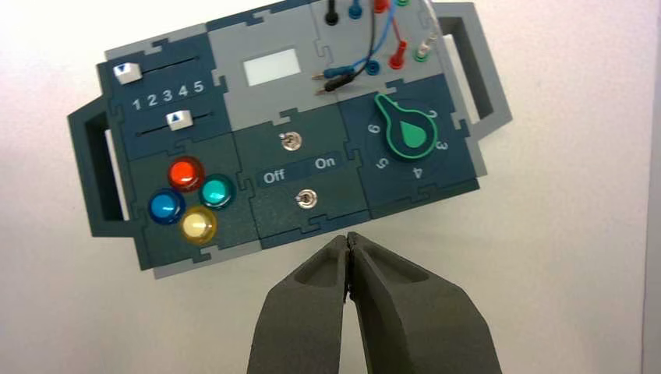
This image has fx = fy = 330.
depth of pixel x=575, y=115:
37 cm
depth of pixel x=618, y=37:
38 cm
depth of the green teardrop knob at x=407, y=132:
27 cm
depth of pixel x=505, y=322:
36 cm
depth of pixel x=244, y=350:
36 cm
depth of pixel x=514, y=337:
36 cm
